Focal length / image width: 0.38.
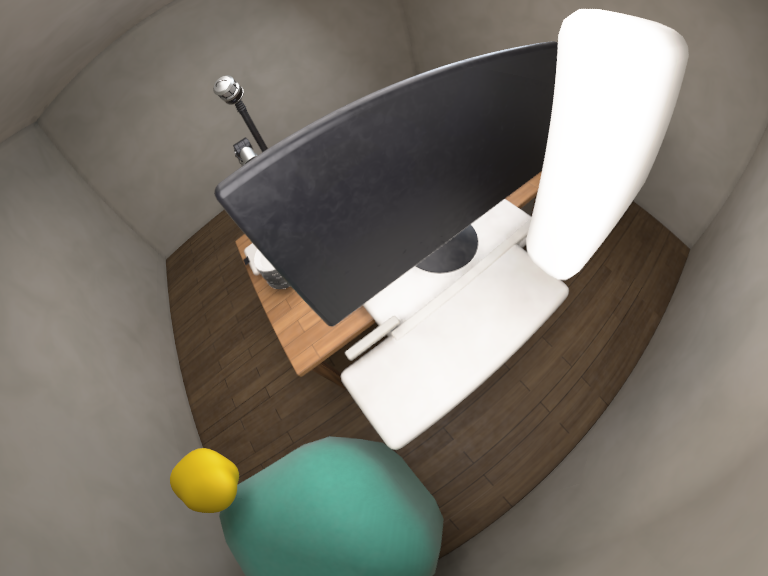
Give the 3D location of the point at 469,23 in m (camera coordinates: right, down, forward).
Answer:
(0.977, -3.023, 2.217)

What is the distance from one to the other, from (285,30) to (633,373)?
4604 millimetres

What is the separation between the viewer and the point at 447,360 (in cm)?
102.4

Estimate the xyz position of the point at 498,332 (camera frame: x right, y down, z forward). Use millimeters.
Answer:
(435, 169, 1031)

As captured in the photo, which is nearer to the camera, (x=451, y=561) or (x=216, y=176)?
(x=451, y=561)

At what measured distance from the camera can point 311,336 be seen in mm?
1300

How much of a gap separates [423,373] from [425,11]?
13.613 feet

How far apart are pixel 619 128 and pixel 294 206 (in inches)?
24.90

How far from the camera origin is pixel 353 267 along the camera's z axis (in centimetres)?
86.1

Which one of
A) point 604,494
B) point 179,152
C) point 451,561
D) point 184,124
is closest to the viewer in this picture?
point 604,494

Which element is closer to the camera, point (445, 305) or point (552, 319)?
point (445, 305)

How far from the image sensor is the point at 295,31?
91.01 inches

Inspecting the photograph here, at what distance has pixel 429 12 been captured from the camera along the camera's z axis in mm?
2452

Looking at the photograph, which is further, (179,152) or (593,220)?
(179,152)

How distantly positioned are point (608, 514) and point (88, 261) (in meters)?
3.667

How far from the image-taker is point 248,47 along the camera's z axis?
2170 millimetres

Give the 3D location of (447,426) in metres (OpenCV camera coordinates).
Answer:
(0.393, 0.857, 1.621)

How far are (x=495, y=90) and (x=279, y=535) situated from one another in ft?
5.237

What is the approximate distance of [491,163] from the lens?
915 millimetres

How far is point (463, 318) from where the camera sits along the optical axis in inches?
43.01

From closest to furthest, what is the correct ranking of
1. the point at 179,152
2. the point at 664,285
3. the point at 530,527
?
the point at 530,527, the point at 664,285, the point at 179,152

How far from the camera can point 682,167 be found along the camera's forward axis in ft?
4.535

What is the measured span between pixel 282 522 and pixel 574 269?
1.166 metres
